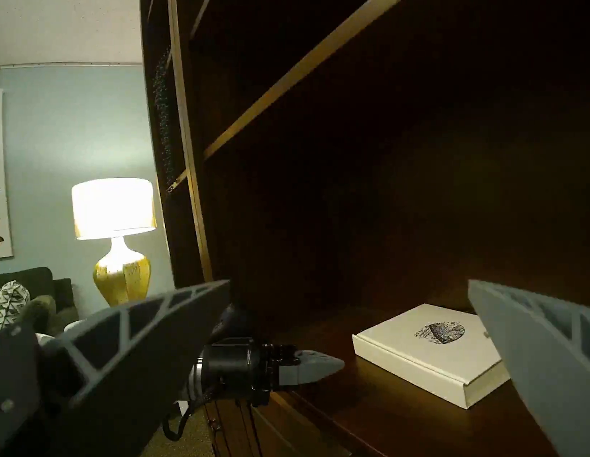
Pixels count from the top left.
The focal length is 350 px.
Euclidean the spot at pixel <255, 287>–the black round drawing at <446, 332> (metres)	0.4
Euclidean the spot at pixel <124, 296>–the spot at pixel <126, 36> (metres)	1.9
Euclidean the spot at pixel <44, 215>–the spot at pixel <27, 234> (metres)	0.2
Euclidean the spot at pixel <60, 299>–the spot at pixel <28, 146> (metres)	1.2
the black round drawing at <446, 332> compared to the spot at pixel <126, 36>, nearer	black round drawing at <446, 332>
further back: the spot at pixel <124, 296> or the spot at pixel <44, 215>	spot at pixel <44, 215>
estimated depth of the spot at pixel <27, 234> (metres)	2.6
